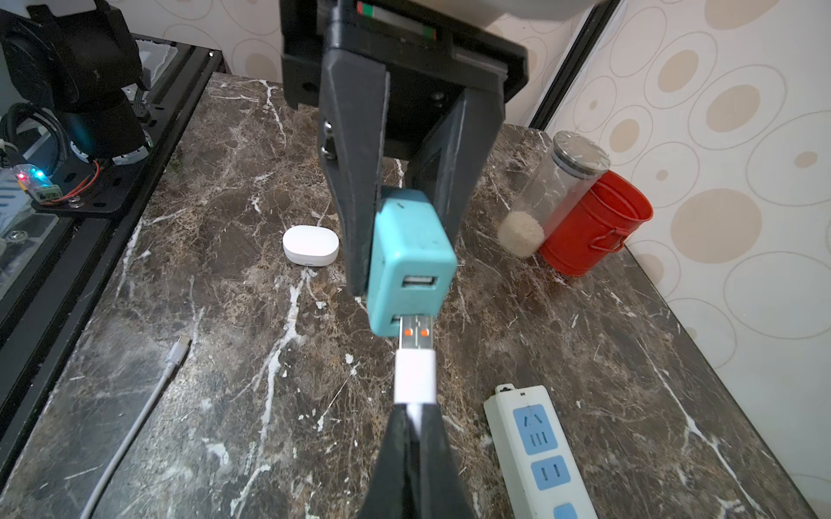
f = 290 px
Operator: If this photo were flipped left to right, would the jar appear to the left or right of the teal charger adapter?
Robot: left
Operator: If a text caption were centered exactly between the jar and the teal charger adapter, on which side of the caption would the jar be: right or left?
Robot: right
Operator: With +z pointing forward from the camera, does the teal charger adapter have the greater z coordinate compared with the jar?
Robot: no
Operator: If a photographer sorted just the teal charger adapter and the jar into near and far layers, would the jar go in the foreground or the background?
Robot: the background
